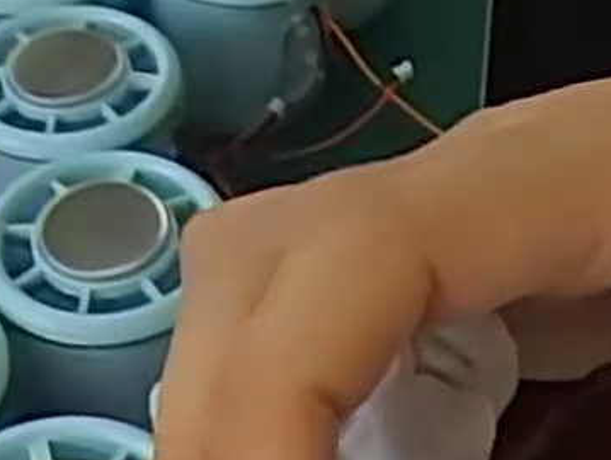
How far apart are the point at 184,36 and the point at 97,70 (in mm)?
43

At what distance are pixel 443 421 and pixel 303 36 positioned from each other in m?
0.243

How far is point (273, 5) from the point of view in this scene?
369mm

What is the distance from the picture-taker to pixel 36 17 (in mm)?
360

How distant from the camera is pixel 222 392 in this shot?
137mm

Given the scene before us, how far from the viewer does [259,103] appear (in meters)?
0.393

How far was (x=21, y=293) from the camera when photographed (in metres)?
0.288

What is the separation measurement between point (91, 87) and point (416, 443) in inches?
7.76

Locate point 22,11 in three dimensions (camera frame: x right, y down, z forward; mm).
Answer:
(-77, -59, 362)

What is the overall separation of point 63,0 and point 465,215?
0.240 m

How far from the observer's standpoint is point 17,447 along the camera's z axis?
26.0 centimetres

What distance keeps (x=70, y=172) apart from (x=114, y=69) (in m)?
0.038

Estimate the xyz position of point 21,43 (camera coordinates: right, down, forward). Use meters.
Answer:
(-0.075, -0.049, 0.351)

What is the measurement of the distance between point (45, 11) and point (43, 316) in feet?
0.357

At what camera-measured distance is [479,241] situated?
147 mm

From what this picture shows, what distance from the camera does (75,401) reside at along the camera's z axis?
11.65 inches

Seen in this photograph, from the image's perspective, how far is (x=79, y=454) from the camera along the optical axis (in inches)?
10.35

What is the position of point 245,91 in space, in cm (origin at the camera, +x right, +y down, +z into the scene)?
(-1.7, -4.1, 39.0)
